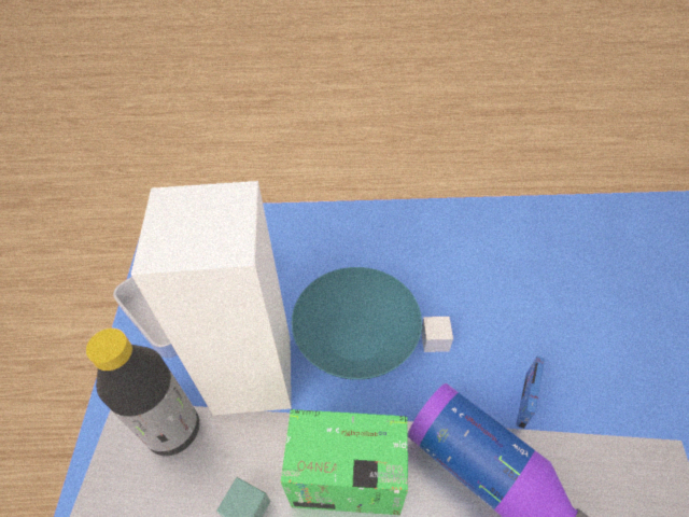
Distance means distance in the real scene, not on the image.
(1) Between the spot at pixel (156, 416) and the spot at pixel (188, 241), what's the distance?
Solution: around 18.0 centimeters
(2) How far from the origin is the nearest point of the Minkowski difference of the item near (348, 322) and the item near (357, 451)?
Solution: around 5.4 centimeters
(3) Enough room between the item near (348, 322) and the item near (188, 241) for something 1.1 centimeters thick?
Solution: no
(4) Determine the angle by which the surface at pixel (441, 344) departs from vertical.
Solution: around 2°
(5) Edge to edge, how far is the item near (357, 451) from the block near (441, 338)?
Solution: around 11.5 centimeters
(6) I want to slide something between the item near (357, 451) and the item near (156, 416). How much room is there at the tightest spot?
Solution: around 10.6 centimeters
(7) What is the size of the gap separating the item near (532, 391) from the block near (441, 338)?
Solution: around 8.6 centimeters
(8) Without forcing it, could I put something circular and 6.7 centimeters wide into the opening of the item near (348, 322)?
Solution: yes
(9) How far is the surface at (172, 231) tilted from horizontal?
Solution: around 0°
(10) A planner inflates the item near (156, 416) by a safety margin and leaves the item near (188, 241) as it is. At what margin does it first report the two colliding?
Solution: around 1.4 centimeters
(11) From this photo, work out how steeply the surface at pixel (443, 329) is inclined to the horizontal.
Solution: around 0°
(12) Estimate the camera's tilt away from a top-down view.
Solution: around 39°
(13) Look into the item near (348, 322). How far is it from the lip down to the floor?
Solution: around 4.1 centimeters
